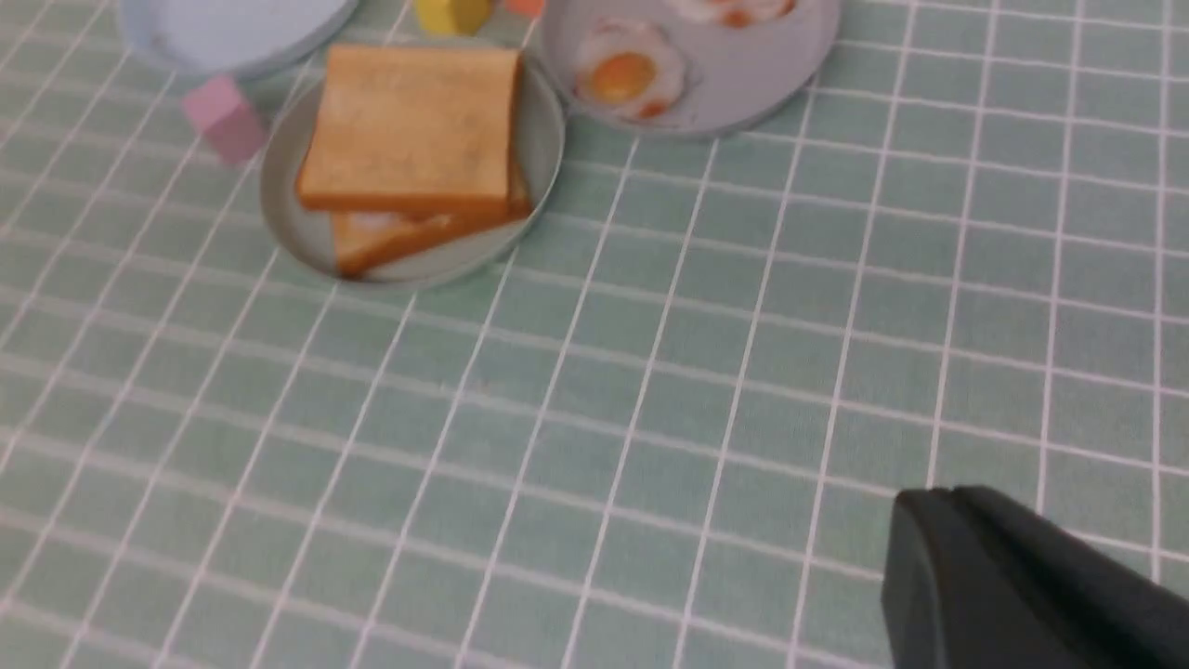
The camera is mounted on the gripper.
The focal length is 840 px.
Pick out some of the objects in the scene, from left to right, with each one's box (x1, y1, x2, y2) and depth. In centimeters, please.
pink block: [183, 75, 268, 164]; 52.6 cm
gray plate: [260, 39, 565, 289]; 51.7 cm
gray plate: [540, 0, 842, 136]; 52.0 cm
fried egg: [575, 19, 686, 120]; 52.6 cm

